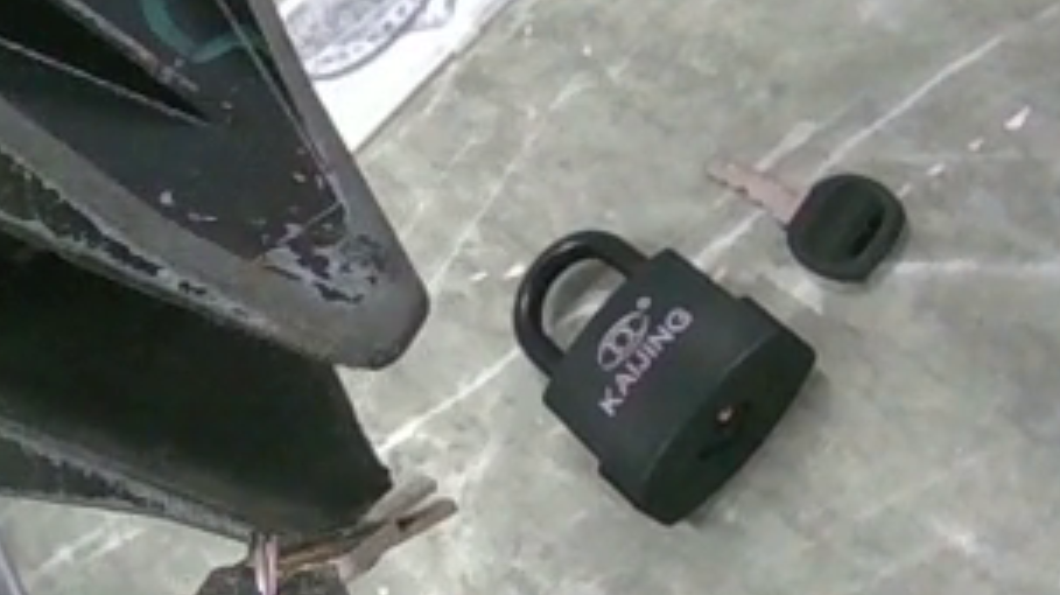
Does nudging the small key @ column 844, row 222 toward the left edge of the picture mean closing in on the black KAIJING padlock @ column 680, row 372 sideways? Yes.
A robot computes the horizontal offset from the small key @ column 844, row 222 to the black KAIJING padlock @ column 680, row 372 in image pixels, with x increasing rightward. Is that offset negative or positive? Negative.
